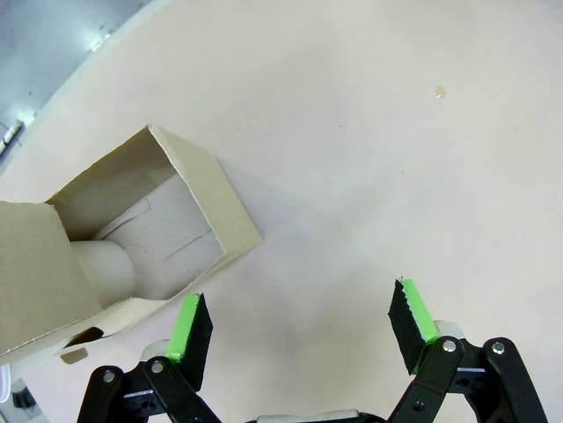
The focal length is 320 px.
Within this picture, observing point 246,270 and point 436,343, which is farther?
point 246,270

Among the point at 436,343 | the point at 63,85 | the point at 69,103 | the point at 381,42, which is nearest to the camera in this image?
the point at 436,343

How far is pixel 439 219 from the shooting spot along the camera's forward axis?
0.734 ft

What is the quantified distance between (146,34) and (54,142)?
0.155 m

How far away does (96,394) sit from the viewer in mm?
75

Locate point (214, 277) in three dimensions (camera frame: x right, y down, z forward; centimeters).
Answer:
(-5.4, 4.9, 24.8)

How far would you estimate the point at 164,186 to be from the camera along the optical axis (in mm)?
258

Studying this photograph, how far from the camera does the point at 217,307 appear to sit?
0.246m

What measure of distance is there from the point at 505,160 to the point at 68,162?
1.357 ft

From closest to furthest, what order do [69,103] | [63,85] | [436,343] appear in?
[436,343], [69,103], [63,85]

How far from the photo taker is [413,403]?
6.8 centimetres

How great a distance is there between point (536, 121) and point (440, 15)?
131 mm

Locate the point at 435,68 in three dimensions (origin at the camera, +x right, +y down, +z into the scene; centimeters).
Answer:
(13.0, -12.5, 22.9)

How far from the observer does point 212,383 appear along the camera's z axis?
244 mm

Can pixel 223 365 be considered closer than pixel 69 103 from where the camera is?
Yes

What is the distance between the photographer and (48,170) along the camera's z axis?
28.4 cm

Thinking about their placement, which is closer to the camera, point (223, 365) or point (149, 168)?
point (149, 168)

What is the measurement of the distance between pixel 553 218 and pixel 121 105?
41.4cm

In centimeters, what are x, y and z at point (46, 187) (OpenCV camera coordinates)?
(-25.9, -3.2, 28.3)

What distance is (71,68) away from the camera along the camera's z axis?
137.9 cm

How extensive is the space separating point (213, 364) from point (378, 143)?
8.80 inches

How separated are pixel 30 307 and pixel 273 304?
17.2 cm

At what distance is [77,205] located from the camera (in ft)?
0.649
